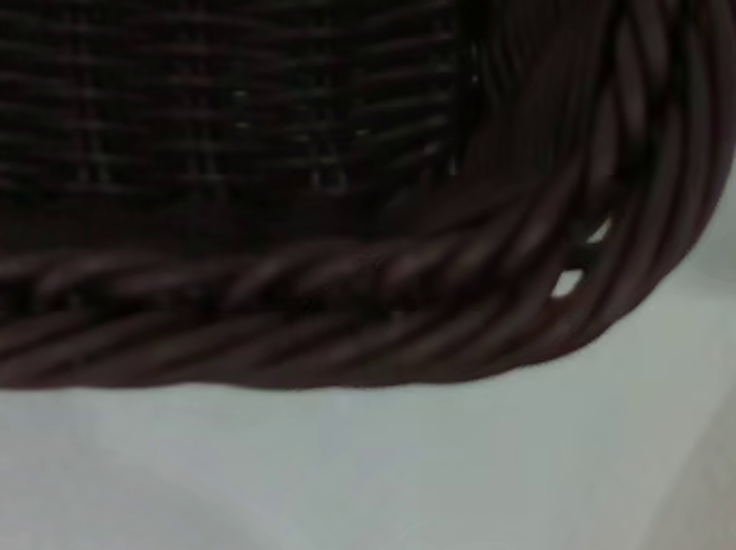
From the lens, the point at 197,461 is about 8 in away.
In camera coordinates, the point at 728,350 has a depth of 8 in.
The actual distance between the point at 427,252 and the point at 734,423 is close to 4 in.
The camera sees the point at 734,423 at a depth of 8 in.
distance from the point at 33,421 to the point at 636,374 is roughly 4 in
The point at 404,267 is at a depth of 5 in.
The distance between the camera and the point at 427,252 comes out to 5 in.
